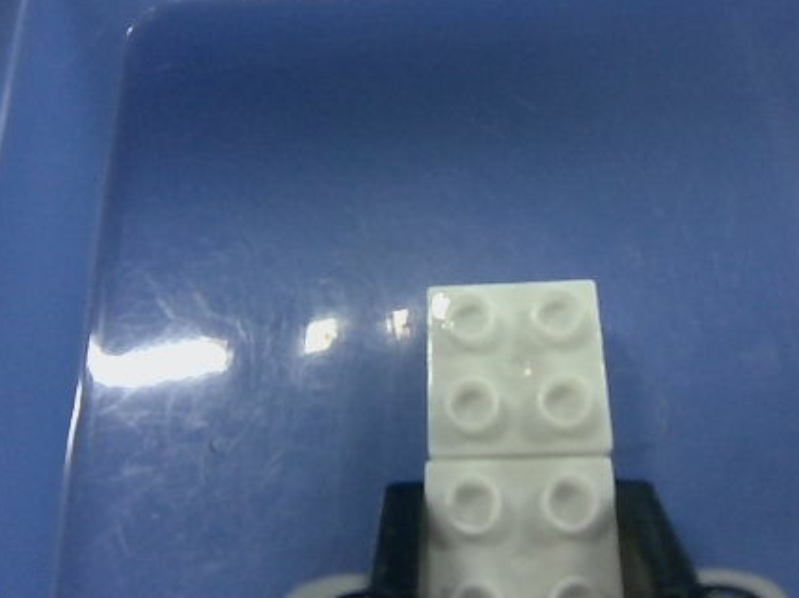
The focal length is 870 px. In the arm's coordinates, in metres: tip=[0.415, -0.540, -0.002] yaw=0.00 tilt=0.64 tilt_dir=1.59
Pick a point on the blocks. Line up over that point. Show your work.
Blocks: pixel (516, 485)
Going straight down, the gripper lands at: (518, 537)
Error right in the picture ≈ -0.001 m
Error up in the picture ≈ 0.005 m
Picture right, in the arm's axes = (cos(yaw), sin(yaw)) = (cos(0.00), sin(0.00)) = (1.000, 0.000)
Picture up, in the arm's axes = (-sin(yaw), cos(yaw)) = (0.000, 1.000)
Move = error right × picture right + error up × picture up = -0.001 × (1.000, 0.000) + 0.005 × (0.000, 1.000) = (-0.001, 0.005) m
Goal = tip + move = (0.415, -0.540) + (-0.001, 0.005) = (0.414, -0.535) m
Distance to move = √((-0.001)² + 0.005²) = 0.005 m
Lined up before moving (within 0.02 m)? 0.005 < 0.02, so yes
